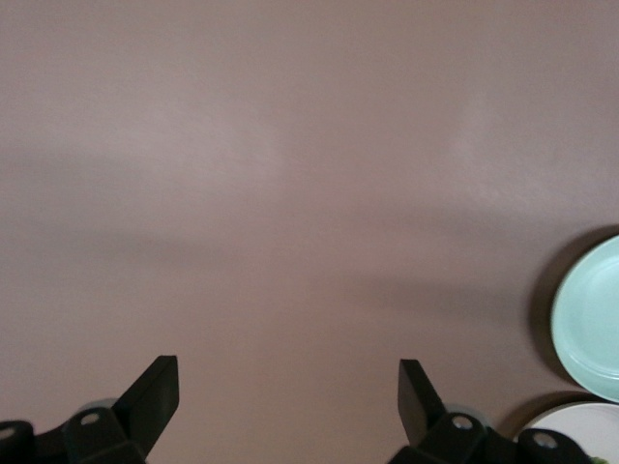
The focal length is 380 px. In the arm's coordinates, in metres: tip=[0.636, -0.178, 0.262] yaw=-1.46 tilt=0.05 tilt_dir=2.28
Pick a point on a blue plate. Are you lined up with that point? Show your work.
Blue plate: pixel (585, 309)
Going straight down, the gripper lands at: (314, 262)
Gap right in the picture ≈ 0.302 m
Gap up in the picture ≈ -0.055 m
Picture right, in the arm's axes = (cos(yaw), sin(yaw)) = (cos(-1.46), sin(-1.46)) = (0.111, -0.994)
Picture up, in the arm's axes = (-sin(yaw), cos(yaw)) = (0.994, 0.111)
Move = gap right × picture right + gap up × picture up = 0.302 × (0.111, -0.994) + (-0.055) × (0.994, 0.111) = (-0.021, -0.306) m
Target = tip + move = (0.636, -0.178) + (-0.021, -0.306) = (0.615, -0.484) m
Distance to move = √((-0.021)² + (-0.306)²) = 0.307 m
Lined up (within 0.02 m)? 0.307 ≥ 0.02, so no
